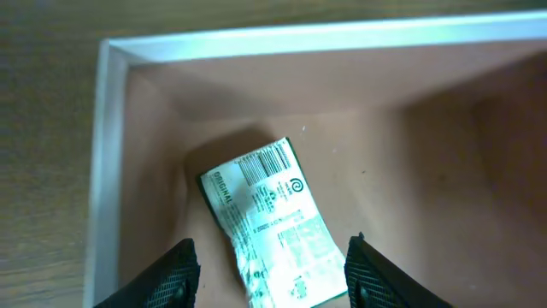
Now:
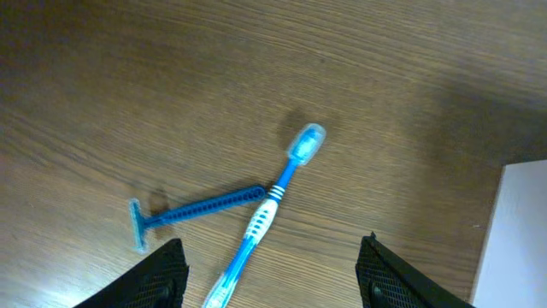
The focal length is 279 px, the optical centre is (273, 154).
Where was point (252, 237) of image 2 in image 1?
out of view
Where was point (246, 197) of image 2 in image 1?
out of view
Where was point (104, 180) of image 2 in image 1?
out of view
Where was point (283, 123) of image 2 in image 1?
out of view
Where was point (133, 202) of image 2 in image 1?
out of view
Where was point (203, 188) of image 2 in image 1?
out of view
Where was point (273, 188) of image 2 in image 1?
out of view
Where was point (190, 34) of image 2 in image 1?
out of view
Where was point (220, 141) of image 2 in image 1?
out of view
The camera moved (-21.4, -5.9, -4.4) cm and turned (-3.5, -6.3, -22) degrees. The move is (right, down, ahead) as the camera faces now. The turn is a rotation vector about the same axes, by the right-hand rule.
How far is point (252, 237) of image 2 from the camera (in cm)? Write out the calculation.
Match in image 1: out of view, so can't triangulate
Depth ≈ 23.0 cm
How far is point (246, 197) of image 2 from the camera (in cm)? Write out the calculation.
Match in image 1: out of view, so can't triangulate
Depth ≈ 23.9 cm
